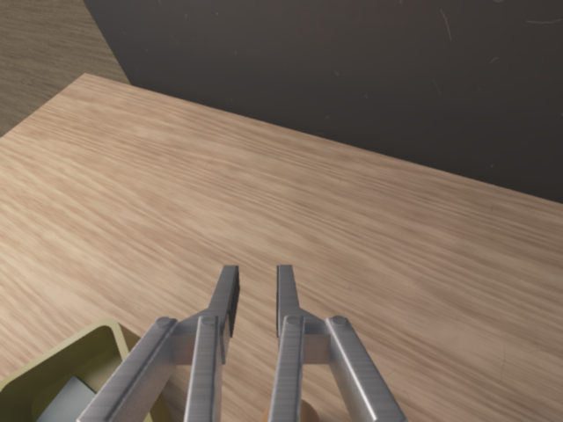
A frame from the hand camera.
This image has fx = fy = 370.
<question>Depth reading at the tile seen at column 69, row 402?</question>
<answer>285 millimetres</answer>
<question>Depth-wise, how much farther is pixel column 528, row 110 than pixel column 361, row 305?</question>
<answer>48 millimetres</answer>
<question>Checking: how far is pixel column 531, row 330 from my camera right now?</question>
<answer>271 millimetres</answer>
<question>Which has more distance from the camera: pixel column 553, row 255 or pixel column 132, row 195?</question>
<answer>pixel column 132, row 195</answer>
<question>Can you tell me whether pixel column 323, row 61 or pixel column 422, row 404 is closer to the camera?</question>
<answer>pixel column 422, row 404</answer>
